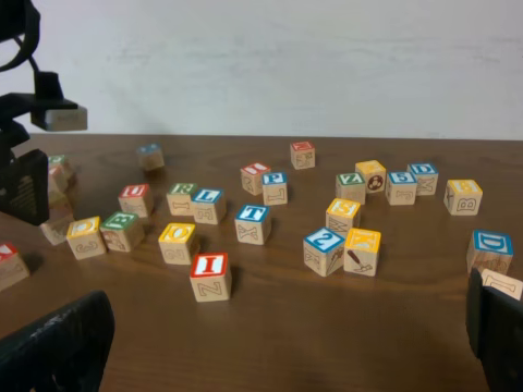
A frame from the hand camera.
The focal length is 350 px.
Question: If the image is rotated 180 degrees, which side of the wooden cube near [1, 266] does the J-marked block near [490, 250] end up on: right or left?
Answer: left

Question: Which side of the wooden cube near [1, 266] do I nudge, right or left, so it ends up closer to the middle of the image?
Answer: left

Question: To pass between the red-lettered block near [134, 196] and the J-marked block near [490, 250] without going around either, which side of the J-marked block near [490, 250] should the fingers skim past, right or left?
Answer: left

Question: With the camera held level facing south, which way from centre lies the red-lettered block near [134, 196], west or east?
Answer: east

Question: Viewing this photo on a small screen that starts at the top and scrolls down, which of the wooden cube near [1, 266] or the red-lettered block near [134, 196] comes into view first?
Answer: the red-lettered block

